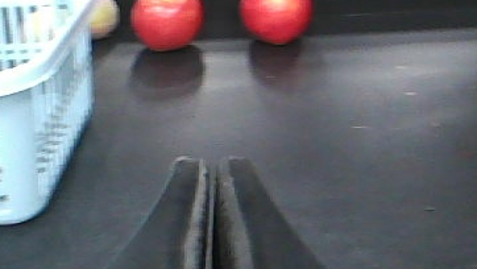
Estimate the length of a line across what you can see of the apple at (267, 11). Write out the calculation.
Physical size ≈ 9.9 cm
Edges: (240, 11), (311, 11)
Size in the image = 311 - 240 = 71 px
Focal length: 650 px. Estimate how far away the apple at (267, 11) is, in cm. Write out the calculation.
Distance = focal length * physical size / size in the image = 650 * 9.9 / 71 = 90.6 cm
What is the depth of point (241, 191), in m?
0.103
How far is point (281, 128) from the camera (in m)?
0.696
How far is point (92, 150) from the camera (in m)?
0.677
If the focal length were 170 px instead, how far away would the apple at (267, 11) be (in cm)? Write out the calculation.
Distance = focal length * physical size / size in the image = 170 * 9.9 / 71 = 23.7 cm
